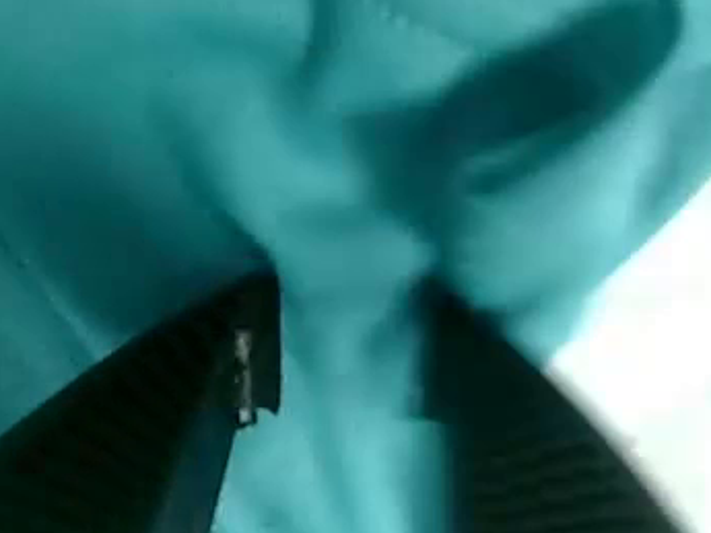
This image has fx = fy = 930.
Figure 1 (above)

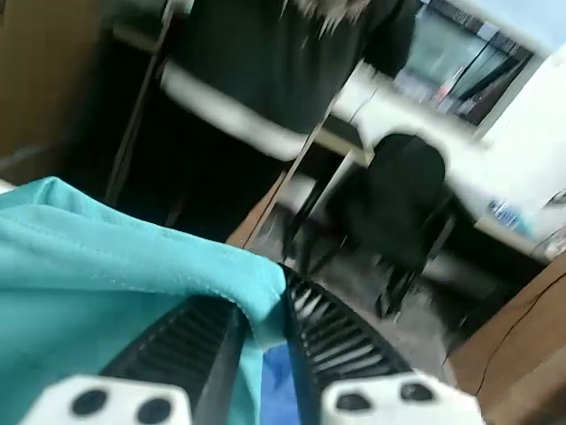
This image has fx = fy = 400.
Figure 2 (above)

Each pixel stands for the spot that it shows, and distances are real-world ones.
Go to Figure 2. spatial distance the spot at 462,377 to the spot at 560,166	119.4 centimeters
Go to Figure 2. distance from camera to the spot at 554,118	196.4 centimeters
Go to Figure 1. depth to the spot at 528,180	12.6 centimeters
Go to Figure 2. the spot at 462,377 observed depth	170.6 centimeters
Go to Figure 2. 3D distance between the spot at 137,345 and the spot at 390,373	5.6 centimeters
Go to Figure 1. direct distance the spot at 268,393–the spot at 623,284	5.4 centimeters
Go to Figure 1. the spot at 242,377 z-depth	12.5 centimeters
